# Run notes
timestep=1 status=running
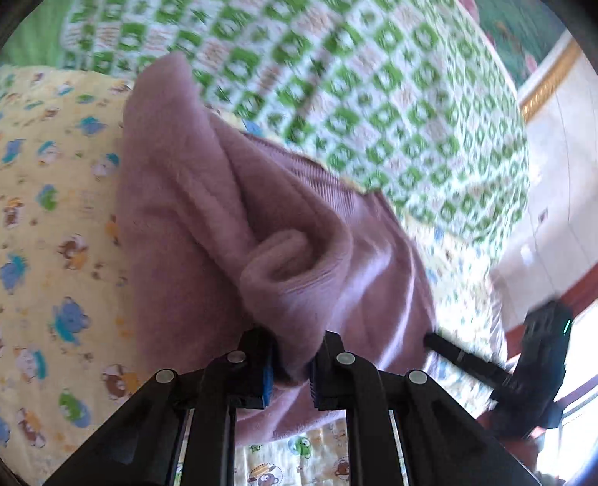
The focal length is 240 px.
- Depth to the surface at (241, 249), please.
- 112mm
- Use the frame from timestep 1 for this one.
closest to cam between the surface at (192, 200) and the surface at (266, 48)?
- The surface at (192, 200)
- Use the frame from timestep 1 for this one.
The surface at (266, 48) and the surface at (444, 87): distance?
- 273mm
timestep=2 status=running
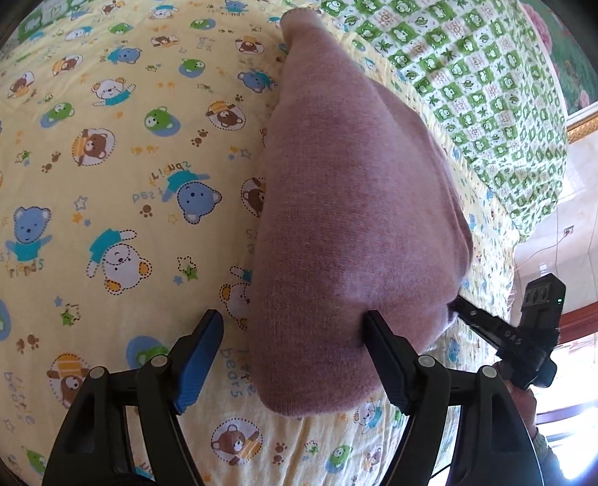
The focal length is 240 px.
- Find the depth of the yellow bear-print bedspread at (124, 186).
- 104mm
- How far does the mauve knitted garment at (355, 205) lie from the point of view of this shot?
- 107mm
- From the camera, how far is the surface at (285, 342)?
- 92mm
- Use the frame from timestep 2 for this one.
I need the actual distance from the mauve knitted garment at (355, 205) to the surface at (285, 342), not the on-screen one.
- 68mm
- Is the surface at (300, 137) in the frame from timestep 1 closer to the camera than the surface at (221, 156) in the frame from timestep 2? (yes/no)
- No
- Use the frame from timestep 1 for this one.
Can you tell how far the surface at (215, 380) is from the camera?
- 64mm
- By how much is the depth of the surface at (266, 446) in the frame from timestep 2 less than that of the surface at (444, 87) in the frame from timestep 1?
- 162mm
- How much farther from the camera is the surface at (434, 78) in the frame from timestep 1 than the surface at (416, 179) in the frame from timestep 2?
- 97mm
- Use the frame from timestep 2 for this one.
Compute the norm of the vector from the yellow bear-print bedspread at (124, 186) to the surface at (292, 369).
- 129mm
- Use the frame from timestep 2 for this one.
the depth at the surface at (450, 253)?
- 169mm
